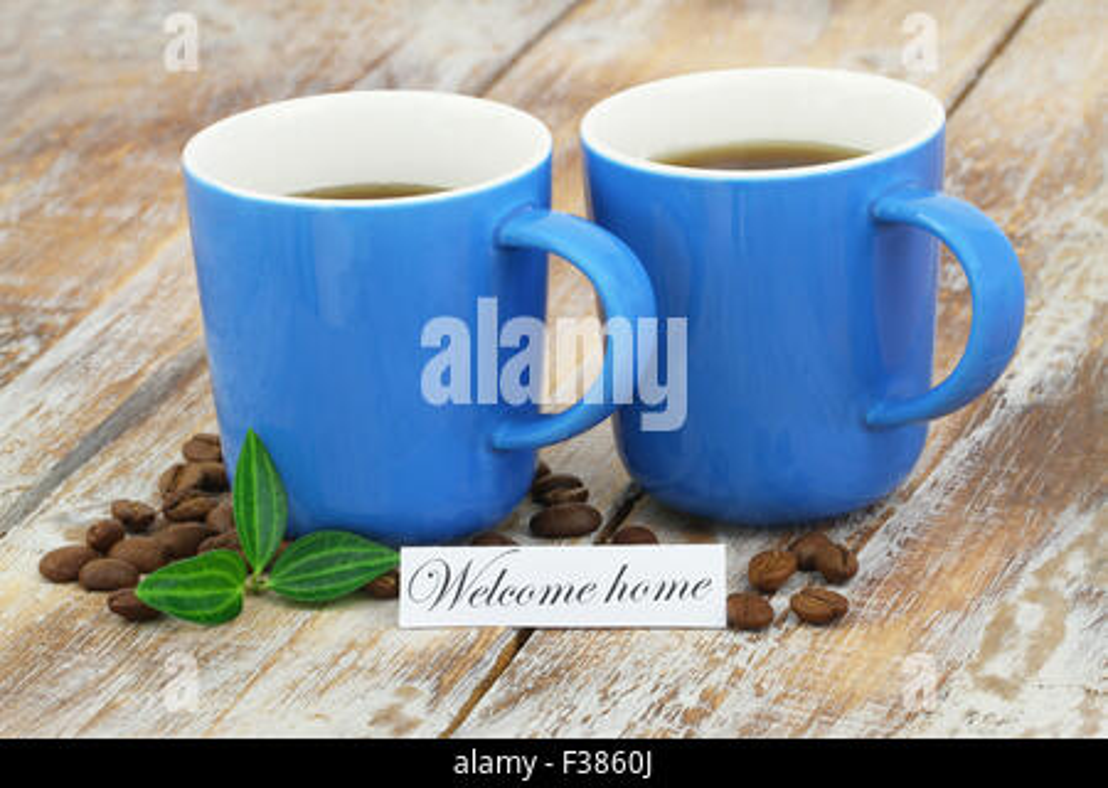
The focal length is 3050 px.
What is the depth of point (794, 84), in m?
0.659
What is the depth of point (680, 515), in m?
0.662
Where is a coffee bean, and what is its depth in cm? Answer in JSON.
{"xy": [567, 520], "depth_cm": 65.4}
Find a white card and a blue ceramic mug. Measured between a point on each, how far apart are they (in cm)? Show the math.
White card: pixel (565, 587), depth ≈ 62.8 cm
Blue ceramic mug: pixel (380, 304), depth ≈ 60.8 cm
Gap across the image ≈ 6.9 cm
Depth gap = 62.8 - 60.8 = 2.0 cm
Total distance = √(gap across the image² + depth gap²) = √(6.9² + 2.0²) = 7.2 cm
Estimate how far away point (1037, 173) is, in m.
0.834
